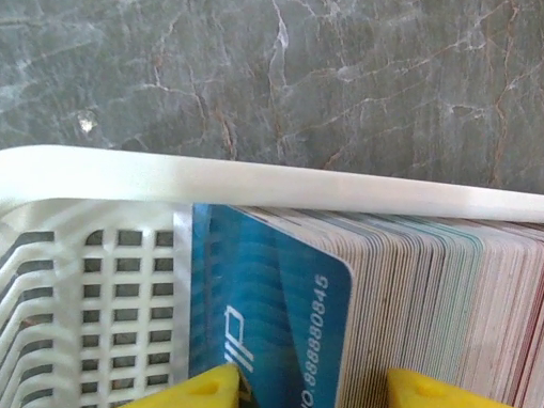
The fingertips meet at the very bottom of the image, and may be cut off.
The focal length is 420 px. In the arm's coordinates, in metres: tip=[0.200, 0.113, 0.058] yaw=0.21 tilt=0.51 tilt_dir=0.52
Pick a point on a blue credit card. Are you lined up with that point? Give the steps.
Blue credit card: pixel (269, 295)
Going straight down, the gripper lands at: (320, 389)
Error right in the picture: about -0.010 m
Error up in the picture: about 0.025 m
Picture right, in the arm's axes = (cos(yaw), sin(yaw)) = (cos(0.21), sin(0.21)) = (0.978, 0.208)
Picture up, in the arm's axes = (-sin(yaw), cos(yaw)) = (-0.208, 0.978)
Move = error right * picture right + error up * picture up = -0.010 * (0.978, 0.208) + 0.025 * (-0.208, 0.978) = (-0.015, 0.022) m
New position = tip + move = (0.200, 0.113) + (-0.015, 0.022) = (0.185, 0.135) m
Distance to move = sqrt((-0.015)^2 + 0.022^2) = 0.027 m
Lined up (within 0.02 m)? 0.027 >= 0.02, so no
